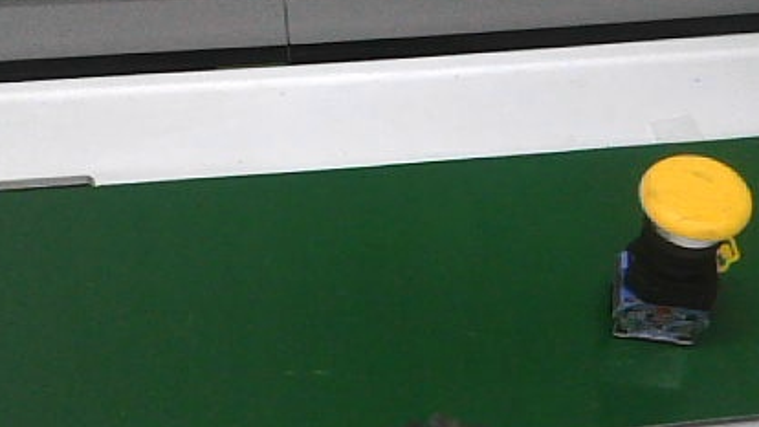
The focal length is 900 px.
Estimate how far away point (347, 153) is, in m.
0.512
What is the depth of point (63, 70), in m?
0.548
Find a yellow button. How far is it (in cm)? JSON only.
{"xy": [693, 197], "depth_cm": 31.1}
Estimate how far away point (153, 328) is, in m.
0.352
